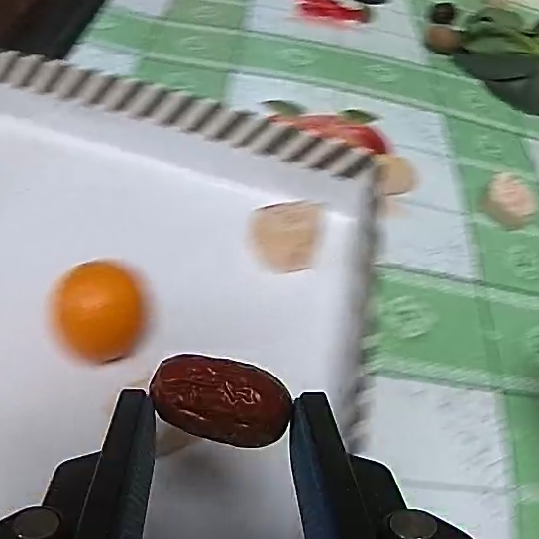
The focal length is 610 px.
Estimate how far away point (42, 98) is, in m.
0.279
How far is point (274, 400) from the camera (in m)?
0.117
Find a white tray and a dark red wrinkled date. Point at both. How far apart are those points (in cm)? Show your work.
White tray: at (127, 95), depth ≈ 27.1 cm
Dark red wrinkled date: at (221, 401), depth ≈ 11.6 cm
Difference in the image plane ≈ 11.3 cm
Depth difference = 27.1 - 11.6 = 15.5 cm
Straight-line distance = sqrt(difference in the image plane^2 + depth difference^2) = sqrt(11.3^2 + 15.5^2) = 19.2 cm
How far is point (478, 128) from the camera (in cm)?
35.8
